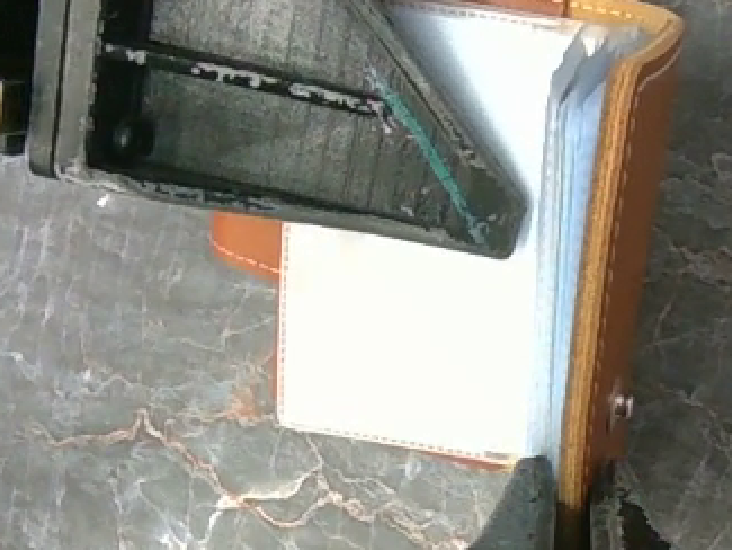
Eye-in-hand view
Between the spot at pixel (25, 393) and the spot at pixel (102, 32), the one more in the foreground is the spot at pixel (102, 32).
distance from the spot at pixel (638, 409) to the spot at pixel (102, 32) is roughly 0.122 m
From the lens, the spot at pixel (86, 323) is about 0.348 m away.
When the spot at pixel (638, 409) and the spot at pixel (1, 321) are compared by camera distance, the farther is the spot at pixel (1, 321).
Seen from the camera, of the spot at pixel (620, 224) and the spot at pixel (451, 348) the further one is the spot at pixel (451, 348).
